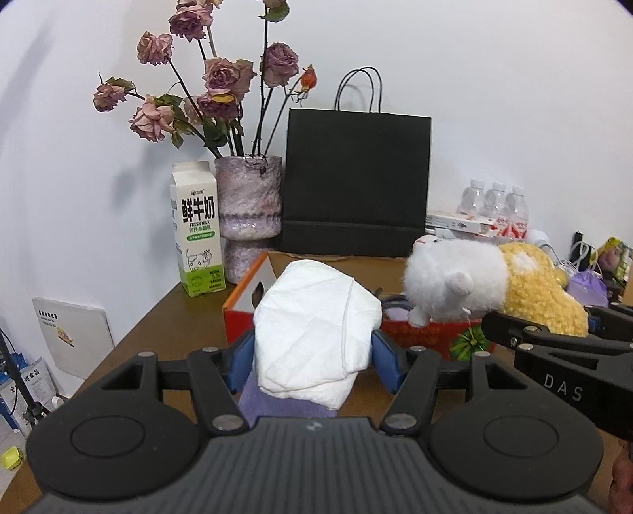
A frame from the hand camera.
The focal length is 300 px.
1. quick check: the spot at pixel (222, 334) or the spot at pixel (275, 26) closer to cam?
It's the spot at pixel (222, 334).
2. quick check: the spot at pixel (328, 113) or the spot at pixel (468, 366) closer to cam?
It's the spot at pixel (468, 366).
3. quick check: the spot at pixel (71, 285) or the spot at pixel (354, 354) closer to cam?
It's the spot at pixel (354, 354).
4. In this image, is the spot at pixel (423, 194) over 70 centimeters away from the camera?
no
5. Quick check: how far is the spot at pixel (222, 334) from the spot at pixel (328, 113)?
About 39.8 centimeters.
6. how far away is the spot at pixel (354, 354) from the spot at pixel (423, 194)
Roughly 41.8 centimeters in a straight line.
